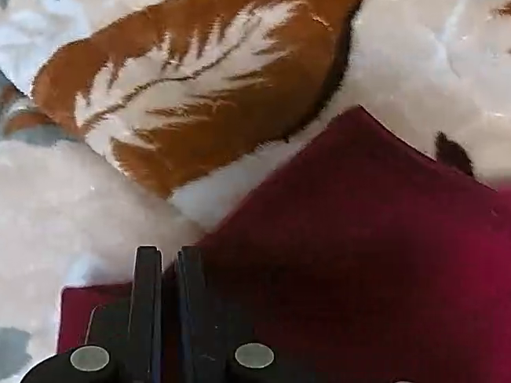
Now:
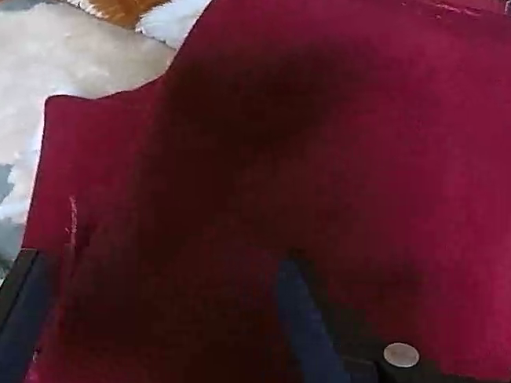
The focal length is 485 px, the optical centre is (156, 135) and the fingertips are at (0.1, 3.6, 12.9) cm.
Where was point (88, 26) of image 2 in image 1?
[114, 183]
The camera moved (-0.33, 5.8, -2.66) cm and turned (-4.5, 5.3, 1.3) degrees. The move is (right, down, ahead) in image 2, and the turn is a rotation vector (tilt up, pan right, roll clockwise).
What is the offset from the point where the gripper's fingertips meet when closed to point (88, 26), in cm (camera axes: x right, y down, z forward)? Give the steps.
Match in image 1: (114, 183)
Lens distortion: small
Corrected for the turn = (114, 183) rotated by (4.5, -5.3, -1.3) degrees = (69, 147)
Shift in y = 147 − 26 = 121 px
Pixels from centre = 147 − 135 = 12 px
Depth = (focal length × move down − pixels from centre × move ahead) / shift = (485 × 5.8 − 12 × (-2.66)) / 121 = (2813 − (-31.92)) / 121 = 2844.92 / 121 = 23.5 cm
Right of the camera ≈ -3.4 cm
Down from the camera ≈ -5.4 cm
From the fingertips = (right, down, depth) − fingertips = (-3.4, -5.4, 23.5) − (0.1, 3.6, 12.9) = (-3.5, -9.0, 10.6) cm
Would closing now pinch that exact spot? no
